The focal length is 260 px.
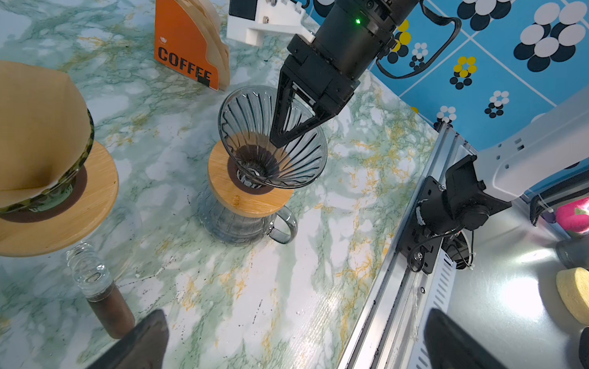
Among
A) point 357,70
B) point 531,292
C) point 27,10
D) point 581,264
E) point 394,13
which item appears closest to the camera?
point 394,13

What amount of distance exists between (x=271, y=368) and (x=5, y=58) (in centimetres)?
51.2

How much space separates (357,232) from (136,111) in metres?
0.388

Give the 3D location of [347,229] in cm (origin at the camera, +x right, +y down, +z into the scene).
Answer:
(8.8, 6.8, 44.0)

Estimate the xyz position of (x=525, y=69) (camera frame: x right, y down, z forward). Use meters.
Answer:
(0.490, -0.228, 0.549)

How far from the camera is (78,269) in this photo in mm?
201

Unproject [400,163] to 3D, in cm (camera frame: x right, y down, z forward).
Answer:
(22.5, -4.4, 56.1)

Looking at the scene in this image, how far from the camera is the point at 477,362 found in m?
0.072

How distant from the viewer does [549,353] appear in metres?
0.485

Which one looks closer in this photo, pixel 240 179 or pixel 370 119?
pixel 240 179

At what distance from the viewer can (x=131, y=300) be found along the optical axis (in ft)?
0.968

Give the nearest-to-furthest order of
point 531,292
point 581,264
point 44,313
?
point 44,313 < point 531,292 < point 581,264

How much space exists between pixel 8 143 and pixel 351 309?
1.301 ft

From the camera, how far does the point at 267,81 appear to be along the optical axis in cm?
51.6

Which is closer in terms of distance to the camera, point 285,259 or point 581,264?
point 285,259

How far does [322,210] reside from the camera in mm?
438

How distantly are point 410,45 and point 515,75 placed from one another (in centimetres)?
23.3

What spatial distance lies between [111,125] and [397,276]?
48.2 centimetres

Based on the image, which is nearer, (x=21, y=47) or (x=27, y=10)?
(x=21, y=47)

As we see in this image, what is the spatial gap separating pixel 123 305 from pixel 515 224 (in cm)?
76.4

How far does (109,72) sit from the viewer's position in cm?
39.6

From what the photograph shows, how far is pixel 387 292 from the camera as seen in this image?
1.370ft

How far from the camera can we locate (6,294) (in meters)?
0.260
